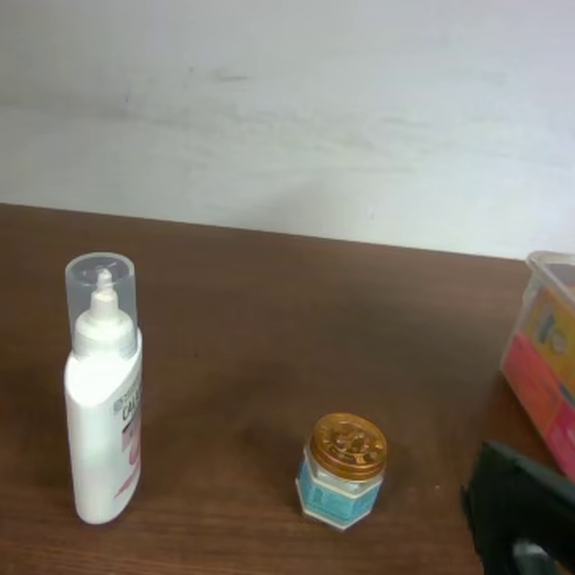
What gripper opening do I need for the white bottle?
3.4 cm

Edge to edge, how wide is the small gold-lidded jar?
3.9 cm

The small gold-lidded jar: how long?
5.8 cm

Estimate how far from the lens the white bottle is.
22.6 cm

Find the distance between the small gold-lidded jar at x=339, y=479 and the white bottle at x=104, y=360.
13.4 cm

